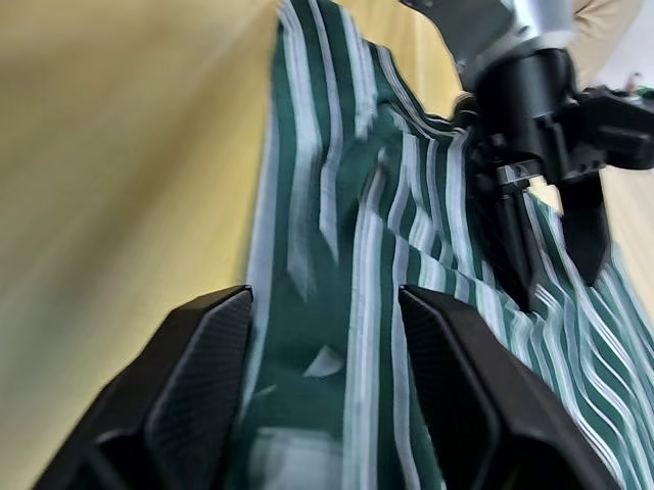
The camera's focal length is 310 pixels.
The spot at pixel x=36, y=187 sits 10.0 centimeters from the camera.
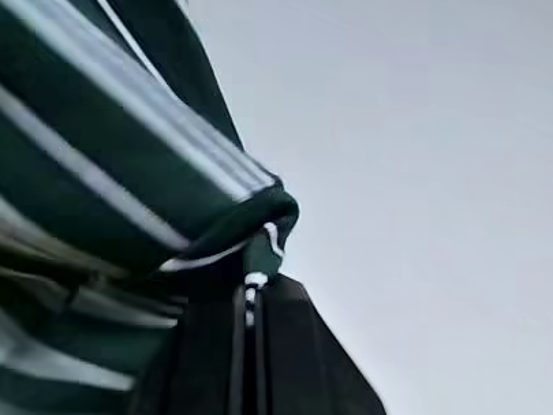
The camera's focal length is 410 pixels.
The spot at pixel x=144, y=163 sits 8.6 centimeters from the camera.
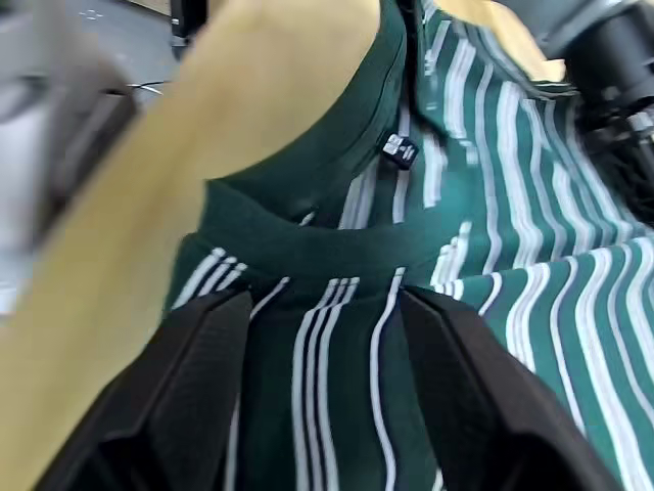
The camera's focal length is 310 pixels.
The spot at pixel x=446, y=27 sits 21.8 centimeters from the camera.
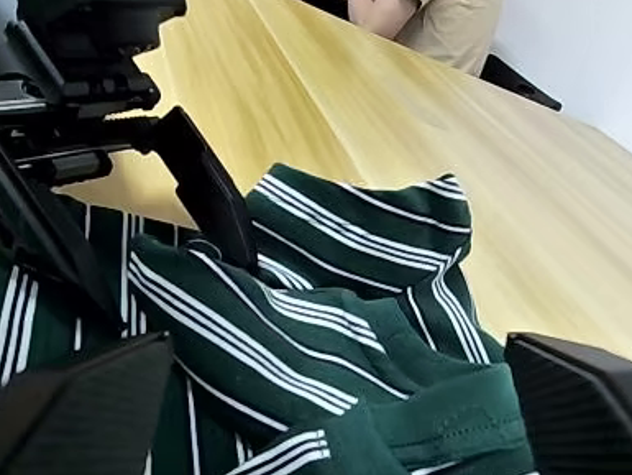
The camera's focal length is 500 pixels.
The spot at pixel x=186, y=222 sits 26.2 centimeters from the camera.
